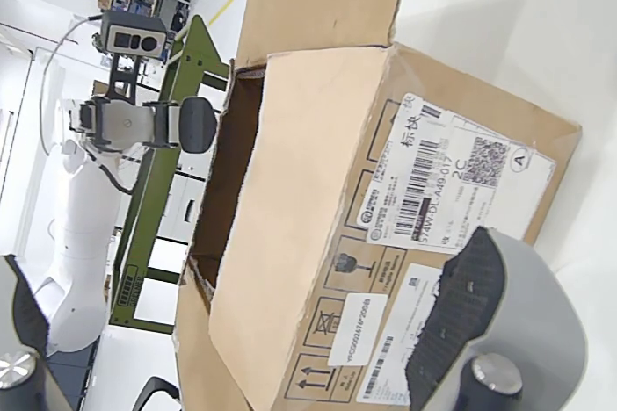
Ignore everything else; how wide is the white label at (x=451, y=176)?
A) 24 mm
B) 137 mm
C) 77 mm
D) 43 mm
C

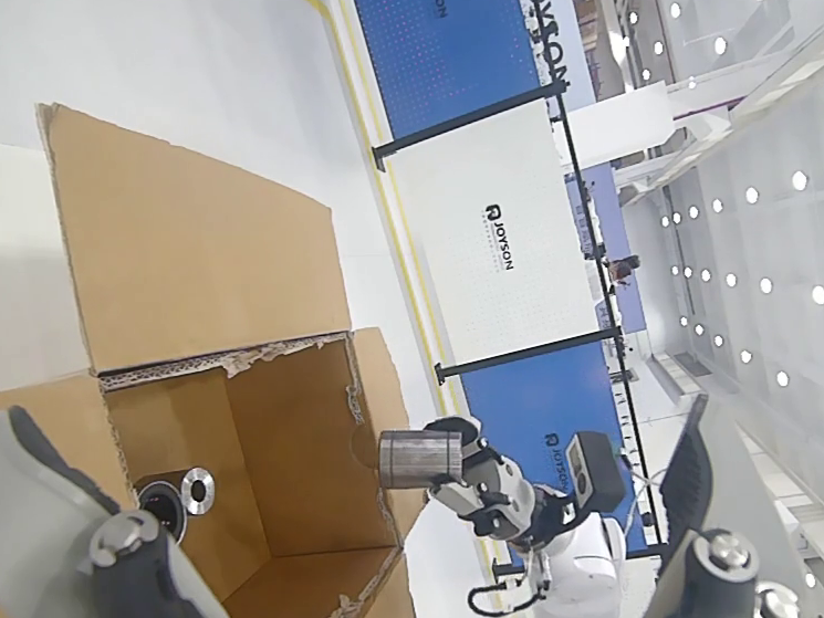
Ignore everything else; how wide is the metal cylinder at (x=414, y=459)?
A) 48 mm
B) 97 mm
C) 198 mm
A

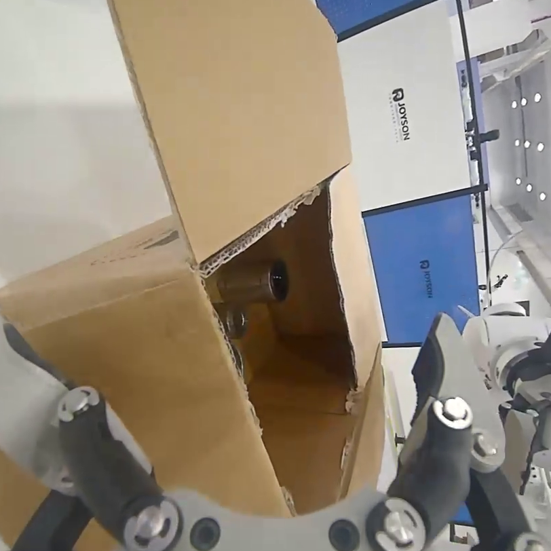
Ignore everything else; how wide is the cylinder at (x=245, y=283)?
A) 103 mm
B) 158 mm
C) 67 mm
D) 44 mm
D

